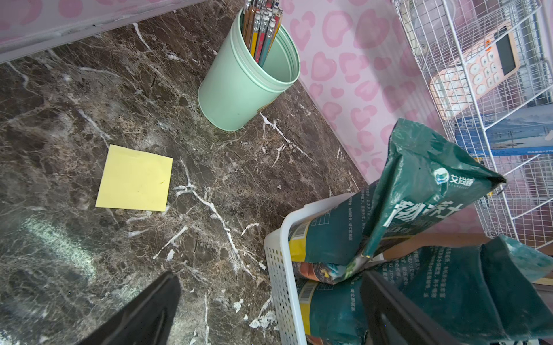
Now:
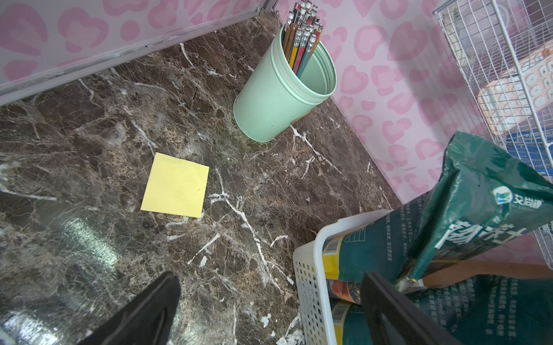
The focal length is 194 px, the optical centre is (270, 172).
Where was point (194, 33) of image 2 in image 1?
[151, 12]
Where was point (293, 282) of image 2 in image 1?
[265, 267]
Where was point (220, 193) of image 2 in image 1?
[186, 185]
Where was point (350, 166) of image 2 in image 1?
[321, 153]
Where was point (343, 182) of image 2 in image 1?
[314, 168]
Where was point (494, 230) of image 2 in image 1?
[437, 207]
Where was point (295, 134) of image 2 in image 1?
[265, 123]
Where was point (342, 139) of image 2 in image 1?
[313, 126]
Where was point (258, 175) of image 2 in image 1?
[227, 165]
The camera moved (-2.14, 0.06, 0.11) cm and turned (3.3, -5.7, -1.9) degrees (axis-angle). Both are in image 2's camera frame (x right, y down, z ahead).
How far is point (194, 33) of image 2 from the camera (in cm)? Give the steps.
Match in image 1: (151, 12)
Lens distortion: small, but non-square pixels can throw off triangulation
Depth ≈ 36.9 cm
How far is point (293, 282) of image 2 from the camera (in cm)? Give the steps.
Match in image 1: (265, 267)
Lens distortion: small, but non-square pixels can throw off triangulation
Depth ≈ 34.8 cm
